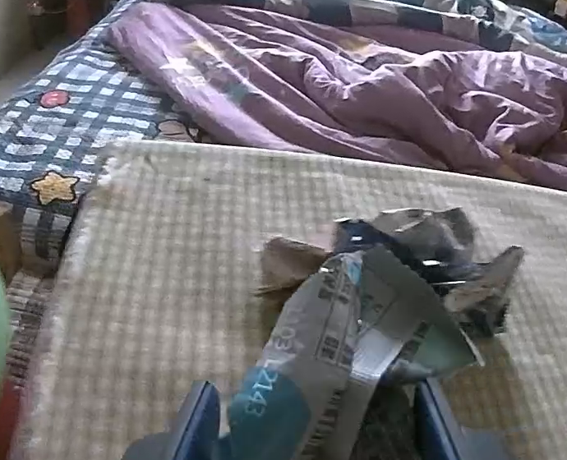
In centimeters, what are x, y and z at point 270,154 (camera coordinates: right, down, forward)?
(-1.1, -6.2, 41.6)

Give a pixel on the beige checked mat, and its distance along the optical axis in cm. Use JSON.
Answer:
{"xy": [174, 275], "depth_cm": 30.5}

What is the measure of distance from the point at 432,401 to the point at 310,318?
0.033 metres

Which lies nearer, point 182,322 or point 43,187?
point 182,322

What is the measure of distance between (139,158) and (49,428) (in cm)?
23.3

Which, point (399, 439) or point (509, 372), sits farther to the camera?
point (509, 372)

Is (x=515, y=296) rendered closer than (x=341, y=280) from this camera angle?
No

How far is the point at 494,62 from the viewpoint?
123.7 cm

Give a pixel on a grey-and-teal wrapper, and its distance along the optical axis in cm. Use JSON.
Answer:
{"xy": [314, 374], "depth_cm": 9.8}

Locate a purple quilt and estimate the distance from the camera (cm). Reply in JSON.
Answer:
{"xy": [404, 78], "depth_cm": 105.5}

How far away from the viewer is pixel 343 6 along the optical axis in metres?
1.513

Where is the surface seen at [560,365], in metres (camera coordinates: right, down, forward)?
(0.182, 0.087, 0.290)

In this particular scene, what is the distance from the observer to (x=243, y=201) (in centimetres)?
36.6

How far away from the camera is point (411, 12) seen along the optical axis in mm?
1528

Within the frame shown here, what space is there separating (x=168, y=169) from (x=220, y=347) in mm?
171

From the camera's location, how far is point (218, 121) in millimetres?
1067

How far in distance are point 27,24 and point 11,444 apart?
2.720 m

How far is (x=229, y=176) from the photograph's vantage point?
386 mm

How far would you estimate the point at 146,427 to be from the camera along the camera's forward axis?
0.224 meters

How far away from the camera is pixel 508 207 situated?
0.421m
